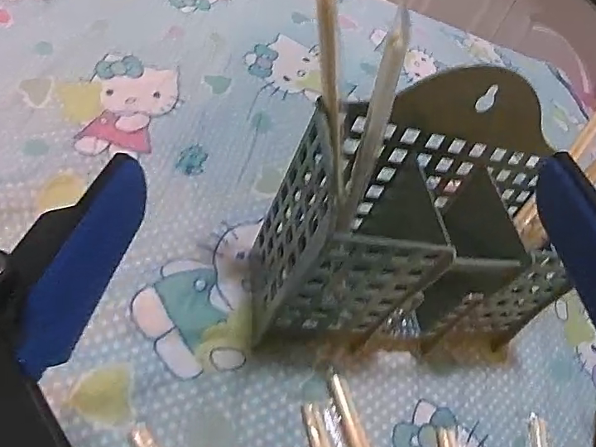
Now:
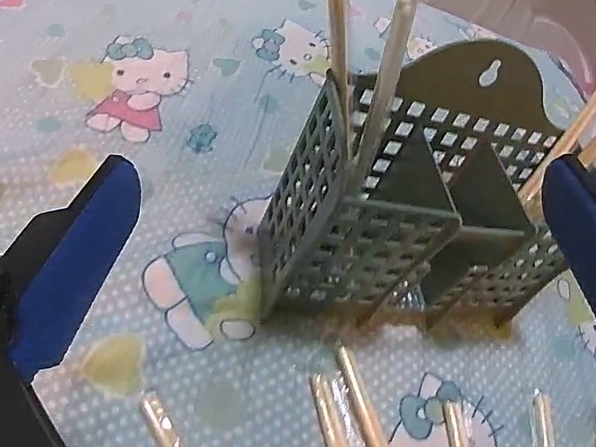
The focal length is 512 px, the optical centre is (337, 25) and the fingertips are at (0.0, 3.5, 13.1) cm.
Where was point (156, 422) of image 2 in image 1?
out of view
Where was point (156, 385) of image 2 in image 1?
[146, 415]
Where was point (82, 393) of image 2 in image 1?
[71, 424]
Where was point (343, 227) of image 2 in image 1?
[333, 261]
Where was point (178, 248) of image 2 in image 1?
[166, 277]
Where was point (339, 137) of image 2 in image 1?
[329, 169]
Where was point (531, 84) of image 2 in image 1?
[529, 109]
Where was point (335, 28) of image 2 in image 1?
[326, 56]
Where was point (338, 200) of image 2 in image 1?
[328, 237]
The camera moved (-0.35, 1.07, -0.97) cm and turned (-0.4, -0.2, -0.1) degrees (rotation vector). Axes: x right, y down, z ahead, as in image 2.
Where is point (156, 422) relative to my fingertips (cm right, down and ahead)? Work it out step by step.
Match in image 1: out of view, so can't triangulate
Depth by eye ≈ 16.4 cm
Right of the camera ≈ -8.0 cm
Down from the camera ≈ 17.5 cm
From the fingertips = (right, down, depth) − fingertips = (-8.0, 17.5, 16.4) − (0.0, 3.5, 13.1) = (-8.0, 14.0, 3.3) cm
If I closed now, would that point be between the fingertips? no
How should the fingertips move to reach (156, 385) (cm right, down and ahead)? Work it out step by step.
Match in image 1: (146, 415)
Lens distortion: too large to triangulate
Depth by eye ≈ 18.1 cm
Right of the camera ≈ -8.3 cm
Down from the camera ≈ 16.6 cm
From the fingertips = (right, down, depth) − fingertips = (-8.3, 16.6, 18.1) − (0.0, 3.5, 13.1) = (-8.3, 13.1, 5.0) cm
If I closed now, would that point be between the fingertips? no
